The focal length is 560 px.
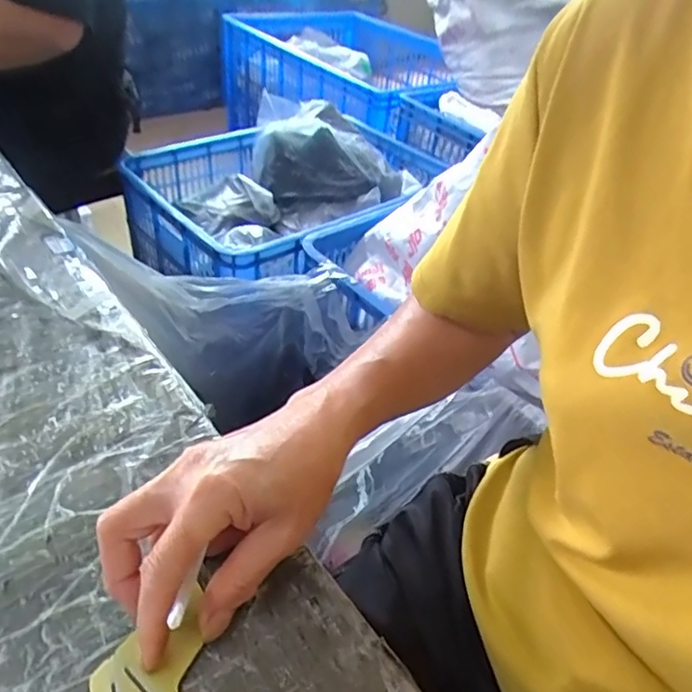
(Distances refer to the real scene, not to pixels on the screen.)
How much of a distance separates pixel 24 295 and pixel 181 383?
0.162 m

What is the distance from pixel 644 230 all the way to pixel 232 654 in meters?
0.257

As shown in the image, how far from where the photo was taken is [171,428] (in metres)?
0.355

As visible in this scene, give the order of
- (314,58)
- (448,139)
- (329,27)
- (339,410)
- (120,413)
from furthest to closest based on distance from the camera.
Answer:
(329,27) > (314,58) > (448,139) > (120,413) > (339,410)

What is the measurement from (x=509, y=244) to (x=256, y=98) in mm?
2069

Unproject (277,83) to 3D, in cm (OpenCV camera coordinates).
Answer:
(-24.1, -92.7, 197.3)

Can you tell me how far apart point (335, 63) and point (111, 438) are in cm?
222.7

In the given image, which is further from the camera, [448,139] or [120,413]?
[448,139]

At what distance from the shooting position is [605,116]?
221 millimetres

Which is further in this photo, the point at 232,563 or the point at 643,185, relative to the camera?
the point at 232,563

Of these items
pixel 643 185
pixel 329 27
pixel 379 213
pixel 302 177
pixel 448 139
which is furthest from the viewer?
pixel 329 27

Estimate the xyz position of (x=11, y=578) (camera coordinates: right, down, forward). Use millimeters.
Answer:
(-166, 116, 278)

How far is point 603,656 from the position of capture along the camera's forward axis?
268mm

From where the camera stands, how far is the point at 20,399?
364 millimetres

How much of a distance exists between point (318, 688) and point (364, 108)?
5.520 feet

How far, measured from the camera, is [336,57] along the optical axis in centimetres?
225.2

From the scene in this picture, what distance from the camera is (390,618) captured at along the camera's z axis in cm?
35.4

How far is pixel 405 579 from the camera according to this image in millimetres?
380

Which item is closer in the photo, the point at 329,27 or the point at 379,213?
the point at 379,213

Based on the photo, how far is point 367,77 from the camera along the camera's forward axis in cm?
244.1

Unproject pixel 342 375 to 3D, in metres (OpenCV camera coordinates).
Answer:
(-0.002, 0.017, 0.329)

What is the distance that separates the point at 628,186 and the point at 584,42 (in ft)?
0.208

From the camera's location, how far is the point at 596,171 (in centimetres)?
22.8
